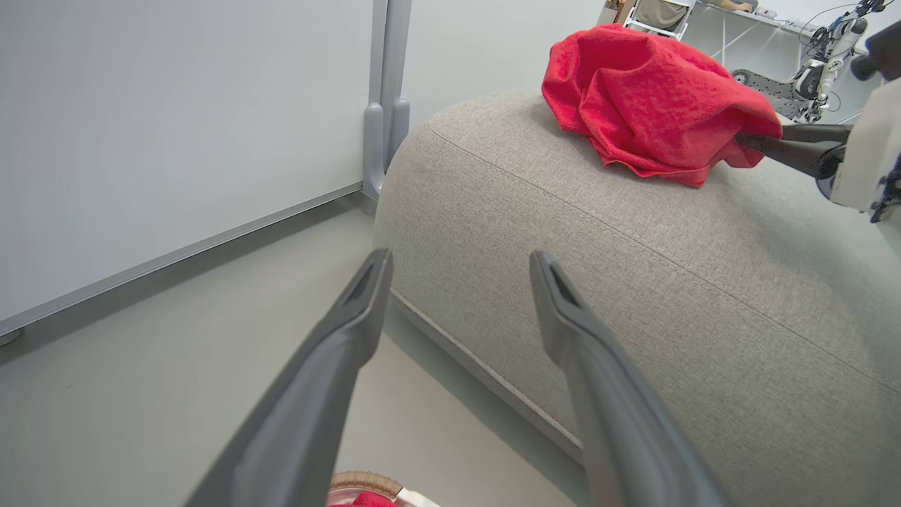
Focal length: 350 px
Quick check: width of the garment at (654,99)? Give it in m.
Around 0.175 meters, I'd say.
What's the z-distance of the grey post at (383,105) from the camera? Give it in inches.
Maybe 25.6 inches.
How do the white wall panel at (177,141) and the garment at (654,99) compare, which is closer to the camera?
Going with the garment.
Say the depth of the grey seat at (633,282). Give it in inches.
About 10.6 inches.
